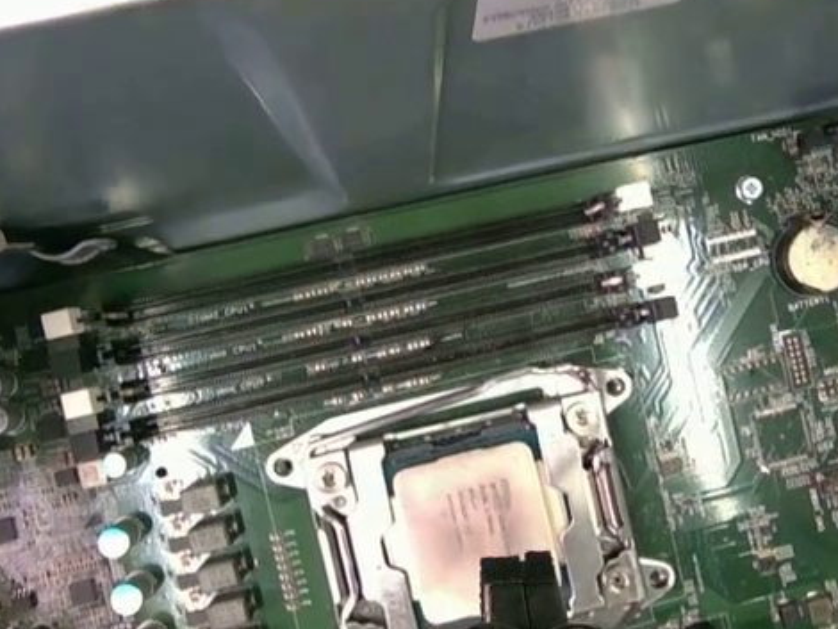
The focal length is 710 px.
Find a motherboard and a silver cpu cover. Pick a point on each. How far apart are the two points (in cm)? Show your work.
Motherboard: pixel (209, 462), depth ~ 19.0 cm
Silver cpu cover: pixel (428, 483), depth ~ 18.7 cm
Gap across the image ~ 5.9 cm
Depth gap = 19.0 - 18.7 = 0.3 cm
Total distance = sqrt(gap across the image**2 + depth gap**2) = sqrt(5.9**2 + 0.3**2) = 5.9 cm
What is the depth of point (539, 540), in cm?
19.0
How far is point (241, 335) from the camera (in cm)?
19.0
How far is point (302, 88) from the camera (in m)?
0.102
